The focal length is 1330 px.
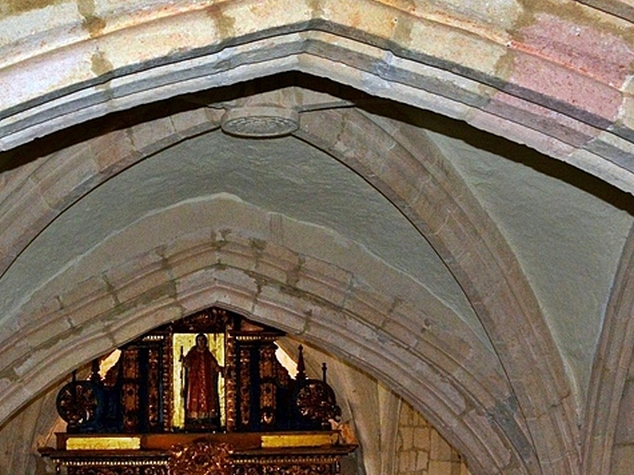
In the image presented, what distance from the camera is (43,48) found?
2.58 m

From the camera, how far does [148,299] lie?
586 centimetres

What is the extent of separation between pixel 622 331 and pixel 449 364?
102 centimetres

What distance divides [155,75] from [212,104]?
1.88 m

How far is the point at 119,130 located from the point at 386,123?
3.15 feet

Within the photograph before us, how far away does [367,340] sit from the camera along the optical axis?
589 centimetres

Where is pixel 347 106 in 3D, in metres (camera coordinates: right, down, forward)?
(0.11, -0.46, 4.68)

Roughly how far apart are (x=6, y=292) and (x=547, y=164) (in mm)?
2355

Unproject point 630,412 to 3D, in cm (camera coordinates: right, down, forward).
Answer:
(116, 65, 493)

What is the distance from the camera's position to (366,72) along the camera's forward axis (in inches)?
114

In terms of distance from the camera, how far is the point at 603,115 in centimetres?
274

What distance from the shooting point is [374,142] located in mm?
4866

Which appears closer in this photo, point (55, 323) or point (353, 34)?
point (353, 34)

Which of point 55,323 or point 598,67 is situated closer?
point 598,67

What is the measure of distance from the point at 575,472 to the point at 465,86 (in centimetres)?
279

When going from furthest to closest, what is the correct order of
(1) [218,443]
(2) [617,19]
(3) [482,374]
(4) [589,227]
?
(1) [218,443] > (3) [482,374] > (4) [589,227] > (2) [617,19]

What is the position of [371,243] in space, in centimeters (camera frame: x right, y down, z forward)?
(24, 3, 576)

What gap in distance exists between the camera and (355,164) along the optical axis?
491 cm

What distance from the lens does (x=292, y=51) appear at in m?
2.85

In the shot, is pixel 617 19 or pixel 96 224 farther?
pixel 96 224

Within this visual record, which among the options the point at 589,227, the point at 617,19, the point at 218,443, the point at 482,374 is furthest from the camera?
the point at 218,443

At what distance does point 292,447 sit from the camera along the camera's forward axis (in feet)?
31.7

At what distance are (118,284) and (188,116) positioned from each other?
1.26 metres
